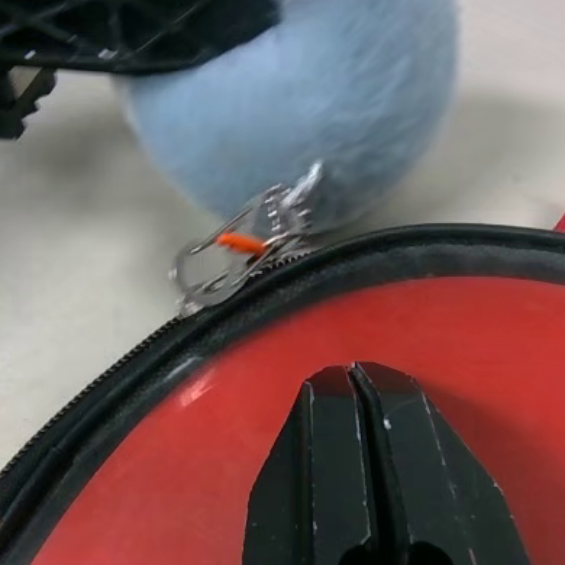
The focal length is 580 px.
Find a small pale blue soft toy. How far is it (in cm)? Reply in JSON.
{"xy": [345, 86], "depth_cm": 11.3}
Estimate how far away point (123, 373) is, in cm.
11.5
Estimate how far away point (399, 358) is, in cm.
10.9
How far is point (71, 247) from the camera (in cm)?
18.3
